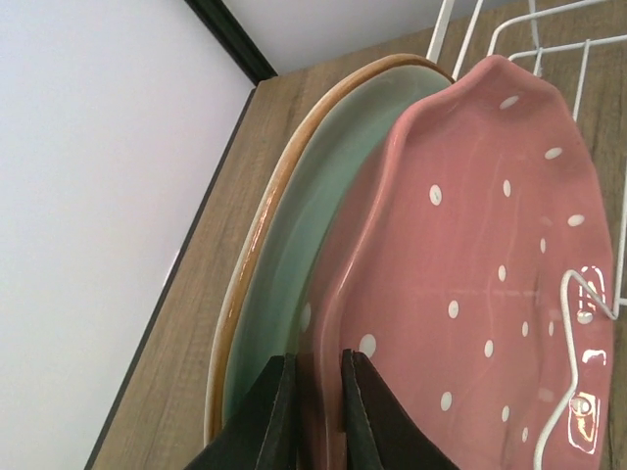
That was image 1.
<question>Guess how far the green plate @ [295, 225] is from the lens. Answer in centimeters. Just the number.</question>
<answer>8.5</answer>
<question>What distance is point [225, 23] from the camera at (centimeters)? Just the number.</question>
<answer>53.2</answer>
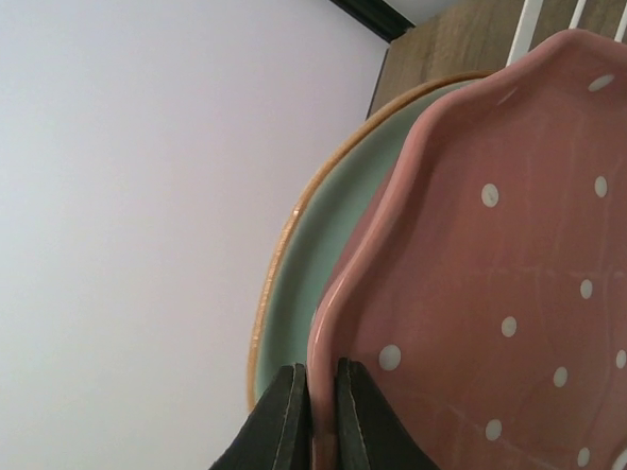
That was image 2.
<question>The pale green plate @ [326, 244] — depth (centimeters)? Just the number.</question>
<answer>12.0</answer>
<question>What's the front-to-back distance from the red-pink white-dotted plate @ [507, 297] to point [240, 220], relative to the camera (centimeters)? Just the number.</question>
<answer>39.2</answer>
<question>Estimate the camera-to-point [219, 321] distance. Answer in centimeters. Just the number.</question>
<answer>49.0</answer>
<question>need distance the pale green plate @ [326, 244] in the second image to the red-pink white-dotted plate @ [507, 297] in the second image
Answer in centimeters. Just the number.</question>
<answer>5.1</answer>
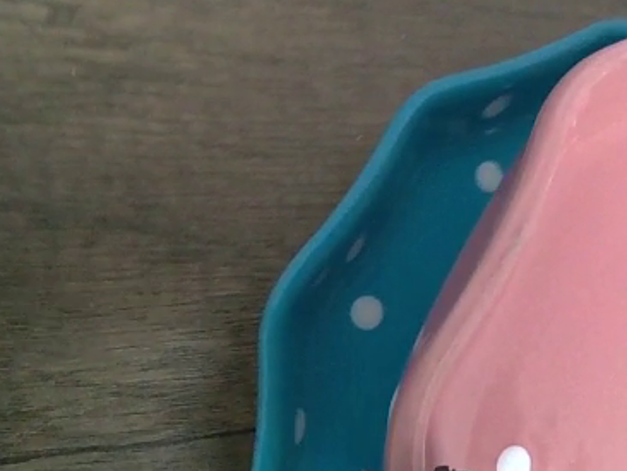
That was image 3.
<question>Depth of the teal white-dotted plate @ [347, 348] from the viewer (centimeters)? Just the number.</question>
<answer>13.8</answer>
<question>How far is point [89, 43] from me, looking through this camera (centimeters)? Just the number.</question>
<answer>14.3</answer>
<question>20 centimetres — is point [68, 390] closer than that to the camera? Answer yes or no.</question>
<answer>Yes</answer>
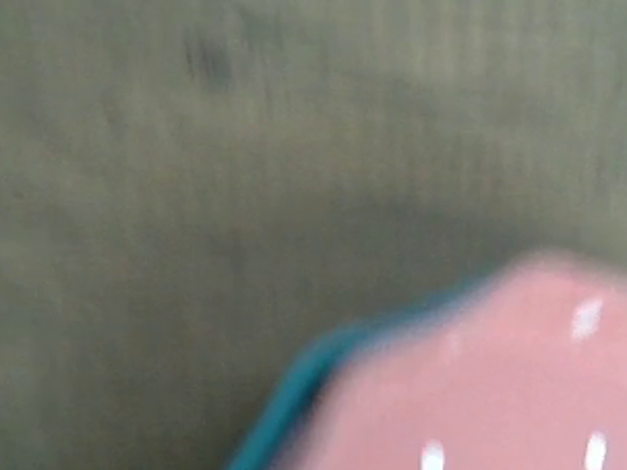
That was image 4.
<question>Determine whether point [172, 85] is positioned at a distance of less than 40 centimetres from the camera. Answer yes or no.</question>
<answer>Yes</answer>
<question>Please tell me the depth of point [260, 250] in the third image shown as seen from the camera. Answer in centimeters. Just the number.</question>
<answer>14.8</answer>
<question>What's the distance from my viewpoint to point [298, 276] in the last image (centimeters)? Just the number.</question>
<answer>19.2</answer>
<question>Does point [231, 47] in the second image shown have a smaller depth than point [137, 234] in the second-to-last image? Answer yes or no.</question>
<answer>No</answer>
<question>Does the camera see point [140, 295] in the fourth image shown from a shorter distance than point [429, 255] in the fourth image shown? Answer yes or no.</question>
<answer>Yes</answer>
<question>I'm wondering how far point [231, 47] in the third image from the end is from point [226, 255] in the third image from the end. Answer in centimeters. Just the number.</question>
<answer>25.0</answer>
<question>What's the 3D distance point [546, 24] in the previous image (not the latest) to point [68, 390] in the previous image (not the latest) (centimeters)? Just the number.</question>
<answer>14.2</answer>
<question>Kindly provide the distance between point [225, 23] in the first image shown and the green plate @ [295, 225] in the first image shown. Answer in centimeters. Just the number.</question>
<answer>55.1</answer>
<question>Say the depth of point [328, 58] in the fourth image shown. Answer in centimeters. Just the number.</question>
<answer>20.8</answer>
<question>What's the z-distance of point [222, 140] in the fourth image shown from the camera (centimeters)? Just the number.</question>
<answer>18.8</answer>
